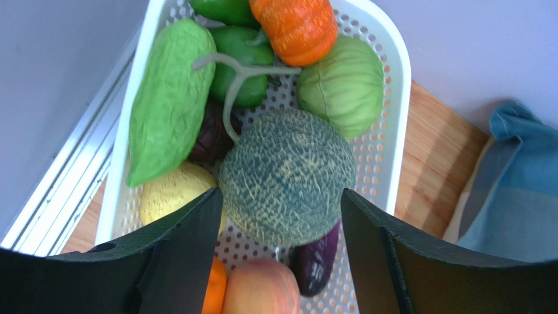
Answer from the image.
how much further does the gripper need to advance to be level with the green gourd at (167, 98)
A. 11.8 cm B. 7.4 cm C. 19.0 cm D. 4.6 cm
B
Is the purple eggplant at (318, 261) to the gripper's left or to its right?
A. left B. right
B
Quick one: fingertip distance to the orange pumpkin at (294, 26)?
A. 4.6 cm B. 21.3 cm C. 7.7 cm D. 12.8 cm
D
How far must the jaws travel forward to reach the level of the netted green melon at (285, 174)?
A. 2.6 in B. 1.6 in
B
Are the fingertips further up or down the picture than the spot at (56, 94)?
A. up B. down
B
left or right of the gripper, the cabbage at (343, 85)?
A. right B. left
A
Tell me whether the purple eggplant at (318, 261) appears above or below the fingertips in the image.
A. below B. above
A
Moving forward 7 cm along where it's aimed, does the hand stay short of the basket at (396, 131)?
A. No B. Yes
B
